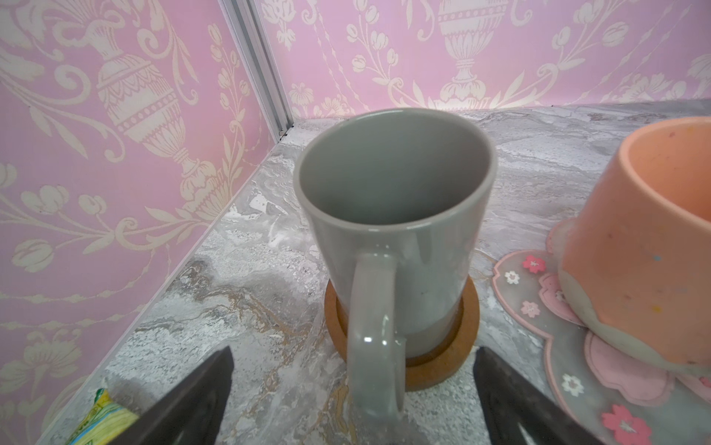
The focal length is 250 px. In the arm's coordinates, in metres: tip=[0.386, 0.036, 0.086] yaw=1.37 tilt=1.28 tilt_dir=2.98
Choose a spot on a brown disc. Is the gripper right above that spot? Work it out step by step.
Brown disc: pixel (461, 347)
Spot straight below the gripper: (353, 360)
Gap right in the image ≈ 0.057 m
Gap up in the image ≈ 0.025 m
Image right, in the arm's axes = (cos(yaw), sin(yaw)) = (cos(1.37), sin(1.37)) = (0.199, 0.980)
Image up, in the arm's axes = (-sin(yaw), cos(yaw)) = (-0.980, 0.199)
Move = gap right · image right + gap up · image up = 0.057 · (0.199, 0.980) + 0.025 · (-0.980, 0.199) = (-0.013, 0.061) m
Goal = tip + move = (0.386, 0.036) + (-0.013, 0.061) = (0.373, 0.097) m
Distance to move = √((-0.013)² + 0.061²) = 0.062 m
Lined up (within 0.02 m)? 0.062 ≥ 0.02, so no
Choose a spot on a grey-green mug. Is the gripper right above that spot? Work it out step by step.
Grey-green mug: pixel (396, 231)
Spot straight below the gripper: (353, 360)
Gap right in the image ≈ 0.020 m
Gap up in the image ≈ 0.017 m
Image right, in the arm's axes = (cos(yaw), sin(yaw)) = (cos(1.37), sin(1.37)) = (0.199, 0.980)
Image up, in the arm's axes = (-sin(yaw), cos(yaw)) = (-0.980, 0.199)
Move = gap right · image right + gap up · image up = 0.020 · (0.199, 0.980) + 0.017 · (-0.980, 0.199) = (-0.013, 0.023) m
Goal = tip + move = (0.386, 0.036) + (-0.013, 0.023) = (0.373, 0.059) m
Distance to move = √((-0.013)² + 0.023²) = 0.026 m
Lined up (within 0.02 m)? 0.026 ≥ 0.02, so no
